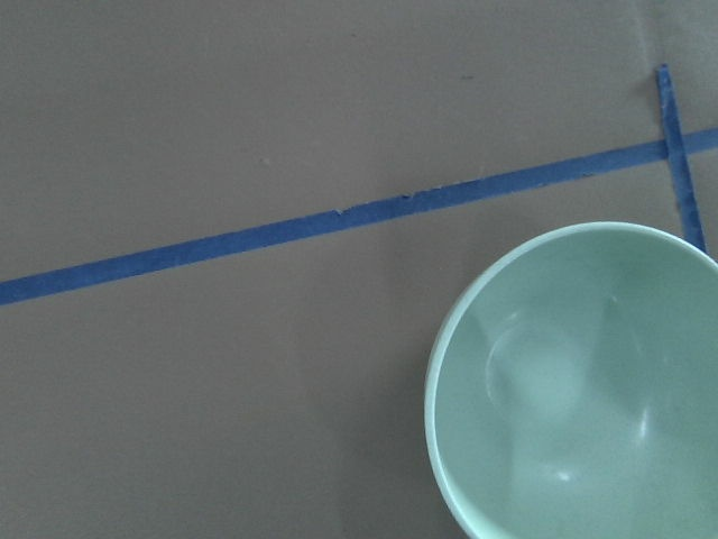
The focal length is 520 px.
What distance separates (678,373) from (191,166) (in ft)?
0.75

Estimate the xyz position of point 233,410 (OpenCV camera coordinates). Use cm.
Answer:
(-5.5, 6.1, 23.0)

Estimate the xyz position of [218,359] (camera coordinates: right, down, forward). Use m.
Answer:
(-0.062, 0.038, 0.229)

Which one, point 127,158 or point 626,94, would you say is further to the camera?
point 626,94

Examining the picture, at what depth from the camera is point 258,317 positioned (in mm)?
231

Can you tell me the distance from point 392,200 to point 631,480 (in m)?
0.16

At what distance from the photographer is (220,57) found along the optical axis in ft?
0.75

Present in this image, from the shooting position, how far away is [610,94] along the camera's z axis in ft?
0.81

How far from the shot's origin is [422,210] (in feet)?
0.78

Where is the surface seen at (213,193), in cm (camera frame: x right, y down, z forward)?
(-6.4, -3.4, 22.8)

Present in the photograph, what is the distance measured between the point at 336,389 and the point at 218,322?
0.197 ft

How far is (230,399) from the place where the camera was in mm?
230

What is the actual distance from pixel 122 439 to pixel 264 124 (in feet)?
0.49

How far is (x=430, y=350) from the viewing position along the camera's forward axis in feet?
0.78

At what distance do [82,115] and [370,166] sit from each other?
0.12 meters

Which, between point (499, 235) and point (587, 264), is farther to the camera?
point (499, 235)

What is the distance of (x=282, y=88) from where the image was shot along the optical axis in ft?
0.76

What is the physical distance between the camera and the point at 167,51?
0.23 meters

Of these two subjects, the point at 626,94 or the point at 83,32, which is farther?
the point at 626,94

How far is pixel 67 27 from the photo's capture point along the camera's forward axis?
221 millimetres

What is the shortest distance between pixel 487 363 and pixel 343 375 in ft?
0.21
